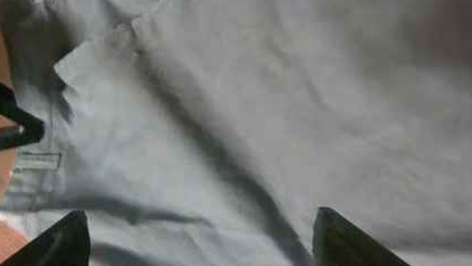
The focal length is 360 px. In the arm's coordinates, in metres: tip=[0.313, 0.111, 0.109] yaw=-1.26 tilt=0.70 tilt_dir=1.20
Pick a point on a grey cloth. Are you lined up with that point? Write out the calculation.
Grey cloth: at (285, 60)
Where the gripper would land, going straight down: (320, 170)
Error right in the image ≈ -0.019 m
Error up in the image ≈ 0.059 m
Image right, in the arm's axes = (cos(yaw), sin(yaw)) = (cos(-1.26), sin(-1.26)) = (0.306, -0.952)
Image up, in the arm's axes = (-sin(yaw), cos(yaw)) = (0.952, 0.306)
Move = error right × image right + error up × image up = -0.019 × (0.306, -0.952) + 0.059 × (0.952, 0.306) = (0.050, 0.036) m
Target = tip + move = (0.313, 0.111) + (0.050, 0.036) = (0.363, 0.147) m
Length of the move = √(0.050² + 0.036²) = 0.062 m
Lined up (within 0.02 m)? 0.062 ≥ 0.02, so no
